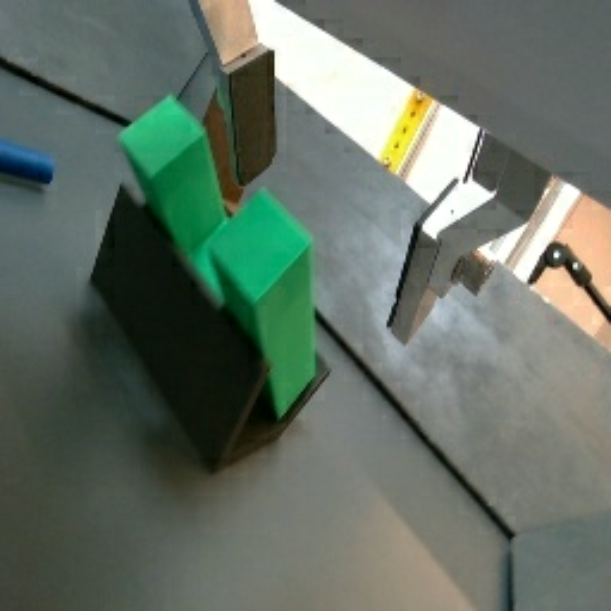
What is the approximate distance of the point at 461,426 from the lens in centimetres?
35.1

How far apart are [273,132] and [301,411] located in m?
0.148

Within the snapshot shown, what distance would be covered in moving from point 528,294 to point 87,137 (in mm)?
490

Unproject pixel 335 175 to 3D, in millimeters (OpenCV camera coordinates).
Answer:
(49, -131, 493)

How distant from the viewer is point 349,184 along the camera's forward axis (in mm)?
486

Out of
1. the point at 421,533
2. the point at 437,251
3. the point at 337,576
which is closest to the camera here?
the point at 437,251

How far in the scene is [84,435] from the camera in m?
0.146

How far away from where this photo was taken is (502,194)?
0.086m

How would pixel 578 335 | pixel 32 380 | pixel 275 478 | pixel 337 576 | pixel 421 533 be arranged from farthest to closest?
pixel 578 335 > pixel 421 533 > pixel 275 478 > pixel 337 576 > pixel 32 380

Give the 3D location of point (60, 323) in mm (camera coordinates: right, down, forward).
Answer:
(-115, 6, 179)

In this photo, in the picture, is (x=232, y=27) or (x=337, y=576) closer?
(x=232, y=27)

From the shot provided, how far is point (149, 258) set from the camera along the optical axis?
192 mm

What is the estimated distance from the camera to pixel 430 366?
14.88 inches

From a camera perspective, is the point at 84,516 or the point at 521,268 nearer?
the point at 84,516

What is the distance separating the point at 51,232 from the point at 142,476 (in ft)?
0.473

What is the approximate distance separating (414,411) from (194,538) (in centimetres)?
26.1

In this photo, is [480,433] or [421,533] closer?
[421,533]

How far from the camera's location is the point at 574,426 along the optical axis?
1.163ft

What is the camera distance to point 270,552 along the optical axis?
16.1 centimetres

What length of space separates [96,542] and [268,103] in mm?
134

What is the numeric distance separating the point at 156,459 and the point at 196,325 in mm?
47

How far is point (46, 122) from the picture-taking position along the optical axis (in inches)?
13.34

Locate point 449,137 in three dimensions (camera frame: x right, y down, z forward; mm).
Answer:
(223, -189, 546)
